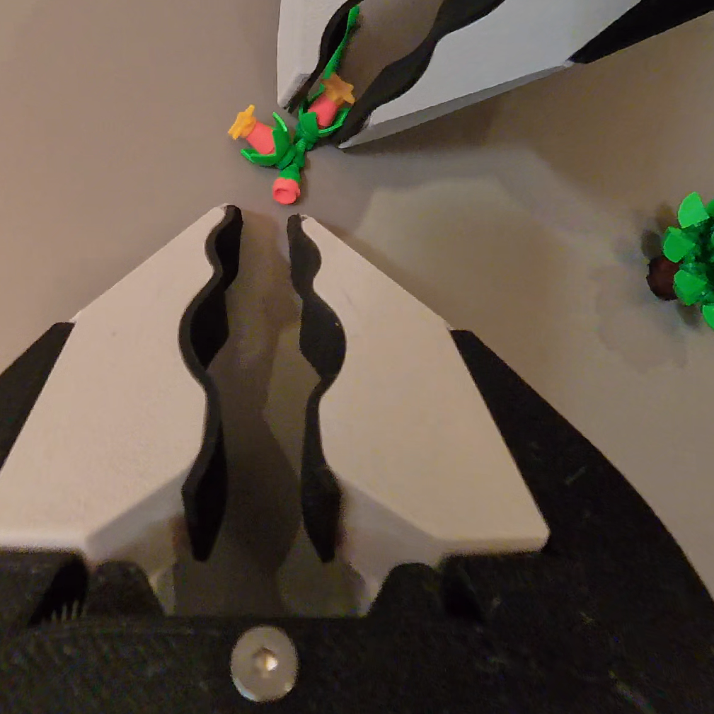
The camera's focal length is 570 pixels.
Q: Not the pixel distance, the real one: how far is the spot at column 311, row 458 from the bare pink bud at pixel column 285, row 187 (cm)?
A: 9.3
Q: What's the camera's distance to the bare pink bud at pixel column 285, row 187 (cm)?
A: 14.7
Q: Estimate depth: the spot at column 560, row 663. (Unit: cm)
A: 5.9
Q: I'm trying to tell which is farther from the camera, the spot at column 70, row 540 or the spot at column 640, row 480.
A: spot at column 640, row 480
Q: Tell me how far into the scene the spot at column 167, row 506 sits, measured from the camera. (Unit: cm)
A: 6.8
Q: Say whether the spot at column 670, row 256 is located less than 40 centimetres from the camera that shot this. True or false?
A: true
Q: Relative to the camera, is the spot at column 311, row 458 farther off than the spot at column 611, row 712? True or false?
A: true
